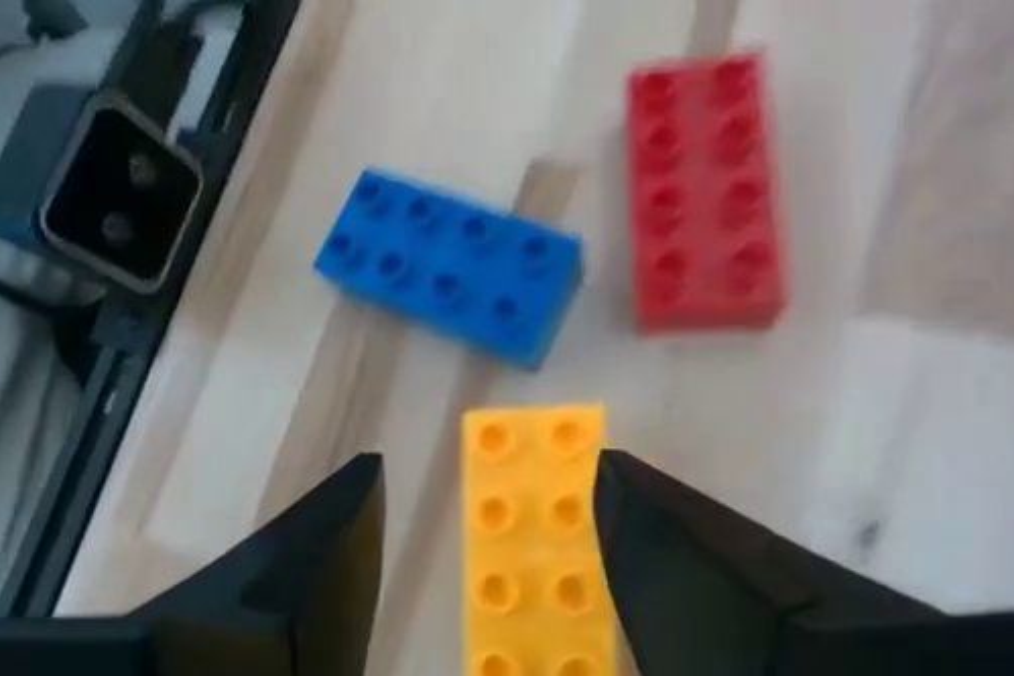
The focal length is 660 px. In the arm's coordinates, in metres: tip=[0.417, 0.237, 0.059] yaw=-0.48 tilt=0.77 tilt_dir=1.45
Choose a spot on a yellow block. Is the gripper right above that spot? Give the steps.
Yellow block: pixel (537, 553)
Going straight down, the gripper lands at: (530, 509)
Offset right in the image ≈ 0.000 m
Offset up in the image ≈ -0.009 m
Image right, in the arm's axes = (cos(yaw), sin(yaw)) = (cos(-0.48), sin(-0.48)) = (0.887, -0.462)
Image up, in the arm's axes = (-sin(yaw), cos(yaw)) = (0.462, 0.887)
Move = offset right * image right + offset up * image up = 0.000 * (0.887, -0.462) + (-0.009) * (0.462, 0.887) = (-0.004, -0.008) m
New position = tip + move = (0.417, 0.237) + (-0.004, -0.008) = (0.413, 0.229) m
Length of the move = sqrt((-0.004)^2 + (-0.008)^2) = 0.009 m
Lined up (within 0.02 m)? 0.009 < 0.02, so yes
